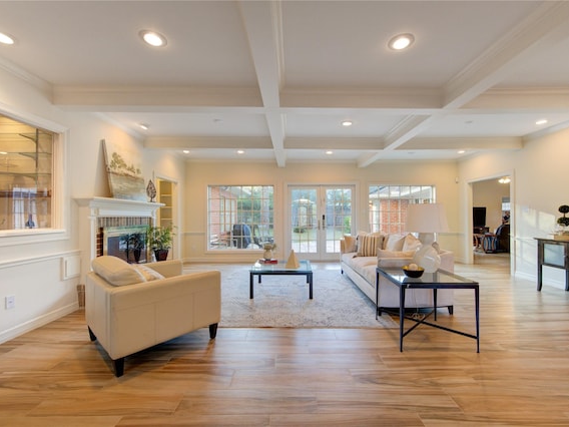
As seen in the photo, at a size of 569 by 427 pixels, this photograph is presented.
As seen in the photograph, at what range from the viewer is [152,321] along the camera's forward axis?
6.73 ft

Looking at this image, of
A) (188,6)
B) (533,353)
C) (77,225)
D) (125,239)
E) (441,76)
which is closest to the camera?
(188,6)

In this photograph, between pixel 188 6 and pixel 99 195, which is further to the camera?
pixel 99 195

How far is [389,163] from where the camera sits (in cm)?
655

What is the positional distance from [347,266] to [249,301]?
1898 millimetres

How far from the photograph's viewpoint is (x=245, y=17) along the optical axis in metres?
1.67

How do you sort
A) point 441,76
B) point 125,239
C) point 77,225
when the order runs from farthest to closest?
point 125,239 → point 77,225 → point 441,76

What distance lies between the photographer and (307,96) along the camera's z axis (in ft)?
9.67

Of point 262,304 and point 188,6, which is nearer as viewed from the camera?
point 188,6

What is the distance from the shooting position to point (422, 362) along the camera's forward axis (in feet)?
6.78

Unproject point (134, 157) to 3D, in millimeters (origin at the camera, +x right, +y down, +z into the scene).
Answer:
(-2478, -923, 4430)

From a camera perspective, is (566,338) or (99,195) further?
(99,195)

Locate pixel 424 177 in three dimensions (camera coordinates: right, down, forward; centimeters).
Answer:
(348, -88, 653)

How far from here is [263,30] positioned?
1772mm

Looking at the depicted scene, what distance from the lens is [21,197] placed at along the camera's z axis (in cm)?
284

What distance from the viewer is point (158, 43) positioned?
219 centimetres

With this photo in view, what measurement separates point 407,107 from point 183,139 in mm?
3689

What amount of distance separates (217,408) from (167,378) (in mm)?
508

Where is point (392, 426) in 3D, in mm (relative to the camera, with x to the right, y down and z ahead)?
(602, 1185, 1469)

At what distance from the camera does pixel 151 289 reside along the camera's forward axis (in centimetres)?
203

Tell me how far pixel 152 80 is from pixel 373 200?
5399 millimetres

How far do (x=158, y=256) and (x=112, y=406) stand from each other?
3395 mm

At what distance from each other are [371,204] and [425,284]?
4.58 m
